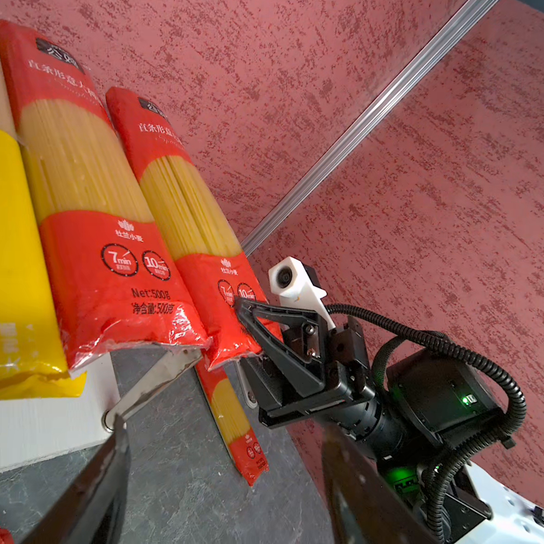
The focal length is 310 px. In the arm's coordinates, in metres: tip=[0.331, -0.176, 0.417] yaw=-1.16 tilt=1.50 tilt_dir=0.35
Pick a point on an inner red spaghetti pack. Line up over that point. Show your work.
Inner red spaghetti pack: pixel (93, 229)
Going straight down, the gripper lands at: (153, 496)
Offset right in the picture ≈ -0.065 m
Offset up in the picture ≈ 0.093 m
Picture right, in the arm's axes = (cos(yaw), sin(yaw)) = (cos(-1.16), sin(-1.16)) = (0.399, -0.917)
Picture up, in the arm's axes = (-sin(yaw), cos(yaw)) = (0.917, 0.399)
Move = offset right * picture right + offset up * picture up = -0.065 * (0.399, -0.917) + 0.093 * (0.917, 0.399) = (0.059, 0.097) m
Goal = tip + move = (0.331, -0.176) + (0.059, 0.097) = (0.390, -0.079) m
Length of the move = sqrt(0.059^2 + 0.097^2) = 0.114 m
Lined up to begin with (within 0.02 m)? 0.114 >= 0.02, so no
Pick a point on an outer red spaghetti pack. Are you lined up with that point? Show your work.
Outer red spaghetti pack: pixel (184, 205)
Going straight down, the gripper lands at: (153, 496)
Offset right in the picture ≈ -0.025 m (measured parallel to the ground, though from here the point appears right of the landing spot)
Offset up in the picture ≈ 0.170 m
Picture right, in the arm's axes = (cos(yaw), sin(yaw)) = (cos(-1.16), sin(-1.16)) = (0.399, -0.917)
Picture up, in the arm's axes = (-sin(yaw), cos(yaw)) = (0.917, 0.399)
Move = offset right * picture right + offset up * picture up = -0.025 * (0.399, -0.917) + 0.170 * (0.917, 0.399) = (0.146, 0.091) m
Goal = tip + move = (0.331, -0.176) + (0.146, 0.091) = (0.477, -0.085) m
Length of the move = sqrt(0.146^2 + 0.091^2) = 0.172 m
Lined up (within 0.02 m)? 0.172 >= 0.02, so no
